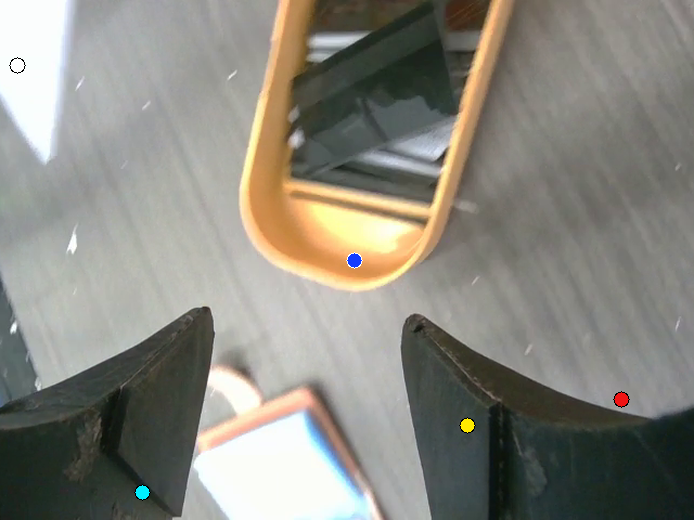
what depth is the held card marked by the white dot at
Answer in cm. 36.0 centimeters
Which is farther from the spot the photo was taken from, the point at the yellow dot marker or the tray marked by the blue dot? the tray marked by the blue dot
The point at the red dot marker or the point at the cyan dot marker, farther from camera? the point at the red dot marker
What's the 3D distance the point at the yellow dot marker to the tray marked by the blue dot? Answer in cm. 17.5 centimeters
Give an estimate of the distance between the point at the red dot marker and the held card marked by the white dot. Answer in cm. 47.3 centimeters
